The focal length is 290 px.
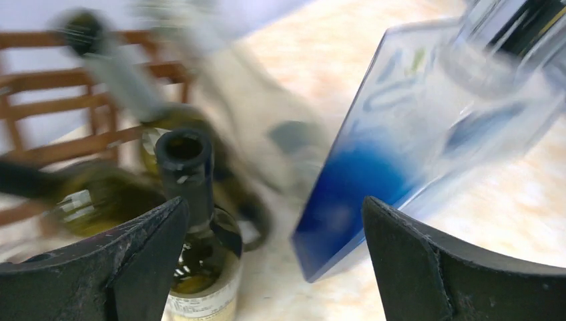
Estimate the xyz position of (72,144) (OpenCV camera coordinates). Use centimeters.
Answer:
(-28.7, -2.5, 38.9)

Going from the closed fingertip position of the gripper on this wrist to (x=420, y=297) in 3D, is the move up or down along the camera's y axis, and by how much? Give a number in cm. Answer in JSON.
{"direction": "down", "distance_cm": 2.2}

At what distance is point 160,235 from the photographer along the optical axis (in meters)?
0.113

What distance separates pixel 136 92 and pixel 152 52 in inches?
9.45

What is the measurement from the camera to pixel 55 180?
214 millimetres

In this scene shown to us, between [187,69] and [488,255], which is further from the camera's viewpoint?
[187,69]

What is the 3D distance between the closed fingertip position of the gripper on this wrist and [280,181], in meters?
0.259

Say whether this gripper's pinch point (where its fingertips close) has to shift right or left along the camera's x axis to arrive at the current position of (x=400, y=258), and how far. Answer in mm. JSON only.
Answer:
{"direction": "right", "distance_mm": 46}

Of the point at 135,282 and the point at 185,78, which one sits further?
the point at 185,78

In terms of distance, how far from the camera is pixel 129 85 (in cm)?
19.0

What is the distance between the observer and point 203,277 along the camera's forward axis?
190 mm

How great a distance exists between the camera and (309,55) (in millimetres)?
468

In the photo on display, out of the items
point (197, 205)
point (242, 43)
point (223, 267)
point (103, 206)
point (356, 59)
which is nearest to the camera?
point (197, 205)

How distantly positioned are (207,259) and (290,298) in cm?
19.8

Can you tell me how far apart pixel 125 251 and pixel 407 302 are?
9.4 cm

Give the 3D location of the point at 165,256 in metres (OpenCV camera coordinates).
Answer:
(-0.048, 0.038, 0.118)

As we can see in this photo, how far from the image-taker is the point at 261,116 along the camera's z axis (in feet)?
1.502

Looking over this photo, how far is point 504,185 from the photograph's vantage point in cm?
31.4

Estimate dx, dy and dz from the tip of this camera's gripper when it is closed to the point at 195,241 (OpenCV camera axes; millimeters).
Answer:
(-52, 30, 34)

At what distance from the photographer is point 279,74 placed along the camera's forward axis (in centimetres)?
47.5

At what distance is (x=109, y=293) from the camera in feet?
0.260

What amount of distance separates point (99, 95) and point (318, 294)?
1.204ft

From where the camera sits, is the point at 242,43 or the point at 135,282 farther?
the point at 242,43

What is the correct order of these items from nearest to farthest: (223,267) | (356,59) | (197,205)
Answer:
(197,205), (223,267), (356,59)

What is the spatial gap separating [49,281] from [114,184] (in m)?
0.204

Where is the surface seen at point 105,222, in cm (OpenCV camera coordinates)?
(-14.8, 5.0, 23.8)

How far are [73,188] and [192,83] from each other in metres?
0.238
